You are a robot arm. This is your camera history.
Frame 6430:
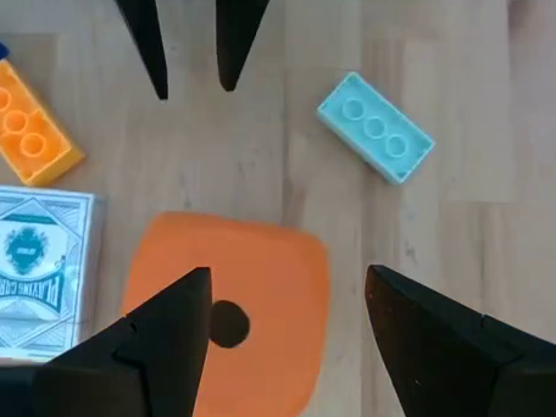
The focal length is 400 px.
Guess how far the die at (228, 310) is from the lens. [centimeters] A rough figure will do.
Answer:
15cm
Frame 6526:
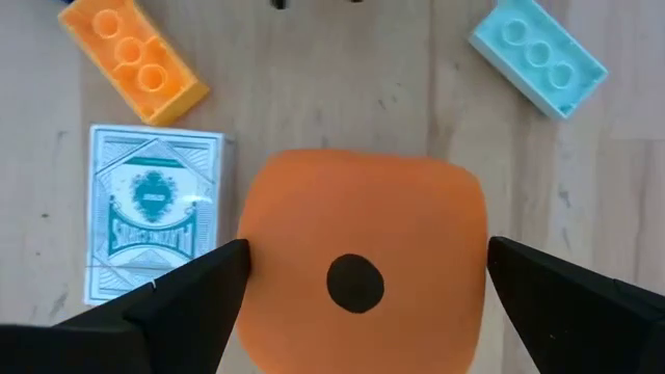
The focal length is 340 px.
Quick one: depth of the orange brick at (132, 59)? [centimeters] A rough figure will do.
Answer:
16cm
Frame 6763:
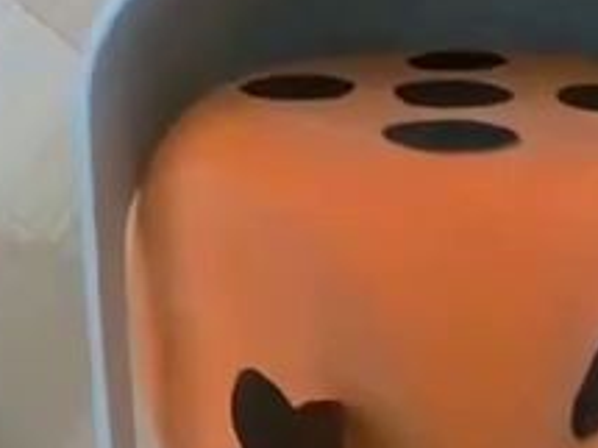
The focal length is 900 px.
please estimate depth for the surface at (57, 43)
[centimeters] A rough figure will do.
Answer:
20cm
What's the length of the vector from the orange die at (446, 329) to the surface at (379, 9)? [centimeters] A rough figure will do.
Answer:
10cm
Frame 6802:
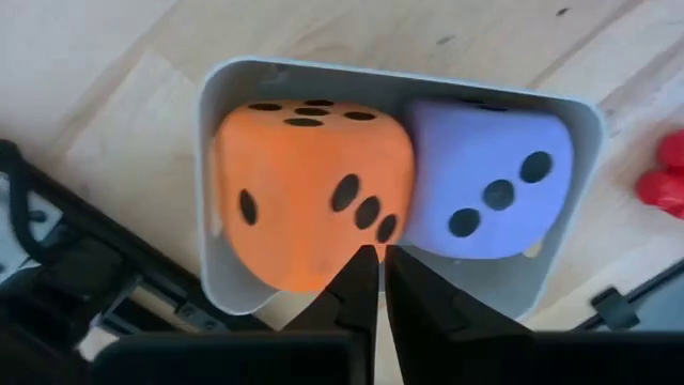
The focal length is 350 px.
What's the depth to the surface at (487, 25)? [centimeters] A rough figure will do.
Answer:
22cm
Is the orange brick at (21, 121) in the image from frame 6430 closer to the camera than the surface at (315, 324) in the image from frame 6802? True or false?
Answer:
false
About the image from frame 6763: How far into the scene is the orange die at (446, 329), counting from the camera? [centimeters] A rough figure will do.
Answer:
10cm
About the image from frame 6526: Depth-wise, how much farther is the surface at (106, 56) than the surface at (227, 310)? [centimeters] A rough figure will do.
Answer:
6cm
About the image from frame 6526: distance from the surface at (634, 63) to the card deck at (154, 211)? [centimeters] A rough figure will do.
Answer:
26cm
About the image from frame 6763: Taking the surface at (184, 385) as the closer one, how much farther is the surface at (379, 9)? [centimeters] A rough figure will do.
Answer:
6cm
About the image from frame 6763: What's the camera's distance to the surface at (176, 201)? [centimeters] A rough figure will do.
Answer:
12cm
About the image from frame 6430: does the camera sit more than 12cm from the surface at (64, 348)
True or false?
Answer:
true
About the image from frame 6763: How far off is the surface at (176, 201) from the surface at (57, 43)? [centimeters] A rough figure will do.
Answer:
9cm
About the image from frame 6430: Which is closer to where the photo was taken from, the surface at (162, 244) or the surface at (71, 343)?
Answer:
the surface at (162, 244)
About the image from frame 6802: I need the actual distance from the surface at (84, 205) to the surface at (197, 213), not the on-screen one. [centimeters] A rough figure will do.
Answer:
8cm
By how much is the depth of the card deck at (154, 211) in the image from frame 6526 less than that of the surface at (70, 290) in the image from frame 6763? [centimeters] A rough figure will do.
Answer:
5cm
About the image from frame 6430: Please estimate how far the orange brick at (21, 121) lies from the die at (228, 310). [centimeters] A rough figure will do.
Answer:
16cm
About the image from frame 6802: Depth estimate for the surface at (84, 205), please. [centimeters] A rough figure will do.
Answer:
25cm
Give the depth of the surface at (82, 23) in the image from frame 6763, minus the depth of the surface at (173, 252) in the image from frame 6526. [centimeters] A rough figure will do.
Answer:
3cm
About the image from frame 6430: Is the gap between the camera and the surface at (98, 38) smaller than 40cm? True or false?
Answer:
true
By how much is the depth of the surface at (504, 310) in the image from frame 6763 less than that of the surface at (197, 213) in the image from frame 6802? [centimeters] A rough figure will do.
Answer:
16cm
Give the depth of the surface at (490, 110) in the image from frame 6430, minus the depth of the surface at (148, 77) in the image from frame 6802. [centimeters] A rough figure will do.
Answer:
4cm
